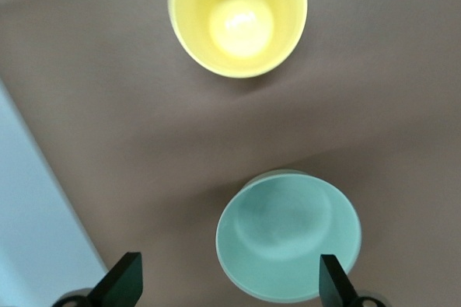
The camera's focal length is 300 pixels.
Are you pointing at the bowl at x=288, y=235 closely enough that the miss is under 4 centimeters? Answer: No.
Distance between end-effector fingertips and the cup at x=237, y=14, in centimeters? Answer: 18.3 centimeters.
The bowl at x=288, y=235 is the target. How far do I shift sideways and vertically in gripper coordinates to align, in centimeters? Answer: 4.7 centimeters right, 3.9 centimeters down.
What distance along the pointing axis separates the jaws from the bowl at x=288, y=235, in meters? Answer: 0.133 meters.
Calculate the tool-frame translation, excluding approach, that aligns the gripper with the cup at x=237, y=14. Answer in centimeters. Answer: 0.1 centimeters left, 16.0 centimeters up.
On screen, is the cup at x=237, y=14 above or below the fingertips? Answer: Above.
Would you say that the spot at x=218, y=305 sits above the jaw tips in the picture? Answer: No.
